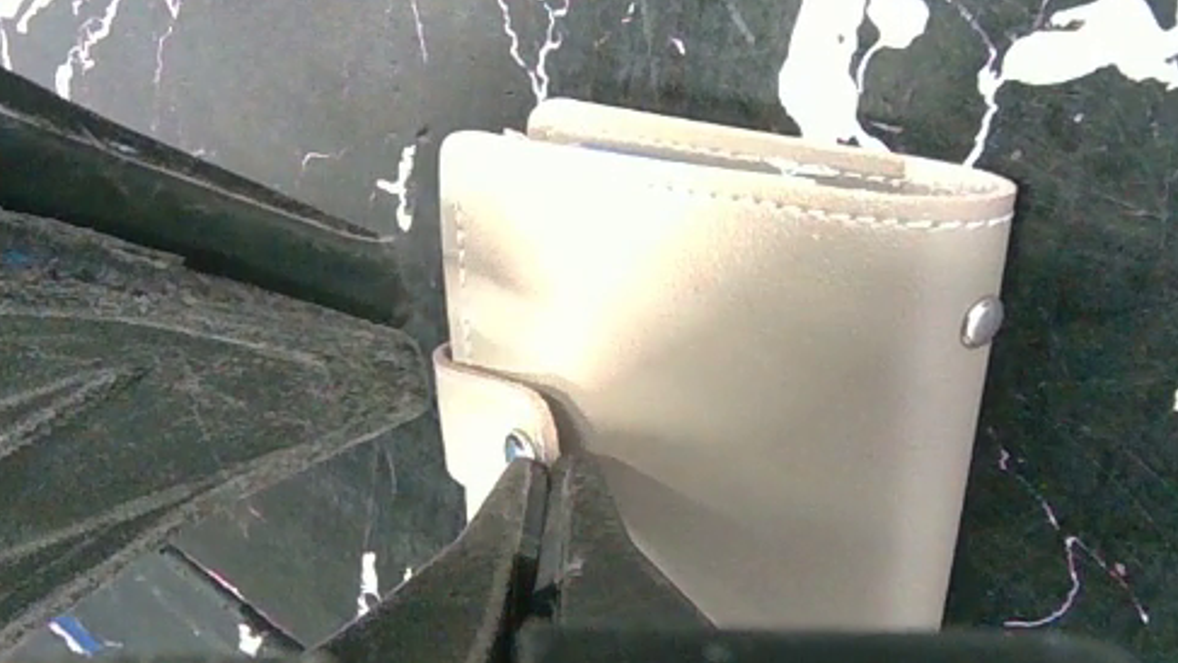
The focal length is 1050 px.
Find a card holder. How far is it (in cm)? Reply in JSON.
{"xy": [726, 284], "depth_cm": 13.3}
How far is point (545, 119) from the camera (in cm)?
16.2
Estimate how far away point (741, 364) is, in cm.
13.6
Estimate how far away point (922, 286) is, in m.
0.121
